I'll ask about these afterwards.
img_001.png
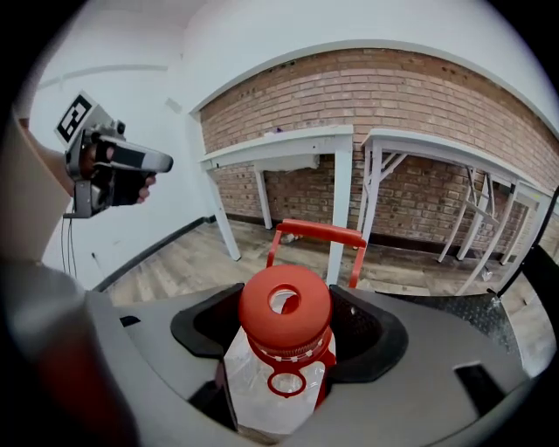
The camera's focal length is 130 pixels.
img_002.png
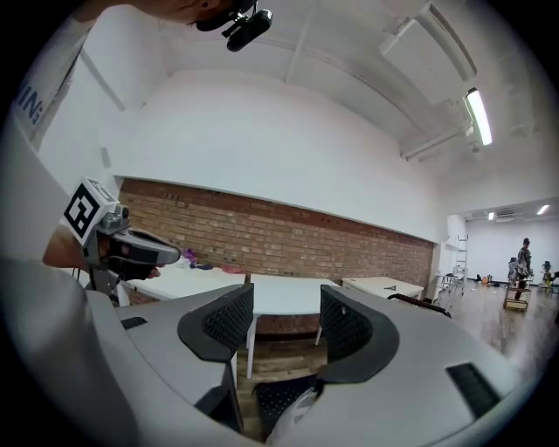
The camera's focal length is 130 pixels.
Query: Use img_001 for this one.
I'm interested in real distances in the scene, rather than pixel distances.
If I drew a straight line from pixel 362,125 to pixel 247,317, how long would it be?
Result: ~104.2 centimetres
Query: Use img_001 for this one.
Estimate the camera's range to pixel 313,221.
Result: 117.1 centimetres or so.
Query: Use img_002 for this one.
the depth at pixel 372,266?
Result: 150.6 centimetres, roughly.
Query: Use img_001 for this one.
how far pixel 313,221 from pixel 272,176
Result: ~53.7 centimetres
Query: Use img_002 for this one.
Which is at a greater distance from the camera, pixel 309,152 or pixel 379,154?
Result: The farther one is pixel 379,154.
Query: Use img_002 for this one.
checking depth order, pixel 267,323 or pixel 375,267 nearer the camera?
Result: Pixel 267,323 is in front.
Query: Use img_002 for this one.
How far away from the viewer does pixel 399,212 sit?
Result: I'd estimate 153.3 centimetres.
